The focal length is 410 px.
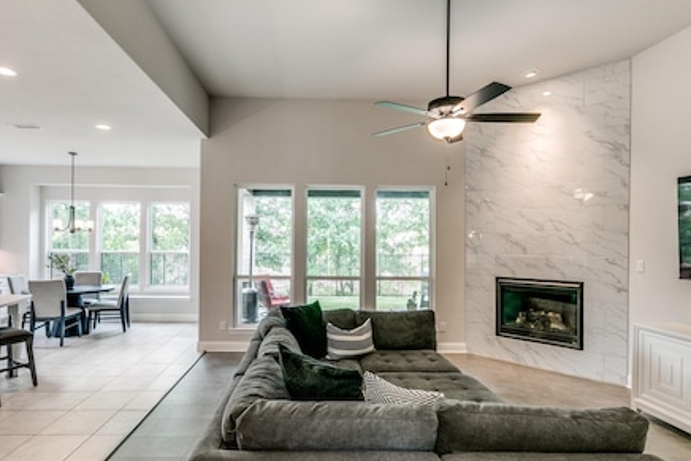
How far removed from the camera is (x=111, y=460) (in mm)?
2544

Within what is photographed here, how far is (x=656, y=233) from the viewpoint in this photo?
4172 millimetres

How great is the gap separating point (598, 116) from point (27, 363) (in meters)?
6.85

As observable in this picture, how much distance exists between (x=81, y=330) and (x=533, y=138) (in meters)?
6.97

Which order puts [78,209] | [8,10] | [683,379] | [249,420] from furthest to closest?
[78,209] → [683,379] → [8,10] → [249,420]

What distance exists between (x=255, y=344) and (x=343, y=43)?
2902 mm

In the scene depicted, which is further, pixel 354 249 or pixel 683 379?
pixel 354 249

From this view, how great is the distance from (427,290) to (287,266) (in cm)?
193

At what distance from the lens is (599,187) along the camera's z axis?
4.65 metres

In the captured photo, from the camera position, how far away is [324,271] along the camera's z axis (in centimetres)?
554

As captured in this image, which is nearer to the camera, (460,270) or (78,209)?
(460,270)

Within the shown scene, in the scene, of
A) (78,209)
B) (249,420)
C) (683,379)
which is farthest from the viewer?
(78,209)

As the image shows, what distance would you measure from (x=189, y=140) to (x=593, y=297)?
17.3 feet

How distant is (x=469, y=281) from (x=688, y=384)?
2.50m

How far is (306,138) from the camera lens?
5464 mm

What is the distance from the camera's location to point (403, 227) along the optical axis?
18.5 ft

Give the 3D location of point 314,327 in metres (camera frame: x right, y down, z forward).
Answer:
(-0.29, 0.86, 3.55)

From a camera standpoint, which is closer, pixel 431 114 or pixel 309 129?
pixel 431 114

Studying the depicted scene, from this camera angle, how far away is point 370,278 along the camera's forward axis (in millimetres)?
5517

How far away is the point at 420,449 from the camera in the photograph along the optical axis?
5.10ft

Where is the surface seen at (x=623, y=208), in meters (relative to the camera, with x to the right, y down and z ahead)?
(2.89, -0.22, 4.51)

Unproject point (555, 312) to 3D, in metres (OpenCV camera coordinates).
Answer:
(2.43, 0.97, 4.91)

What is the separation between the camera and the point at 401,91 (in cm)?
530
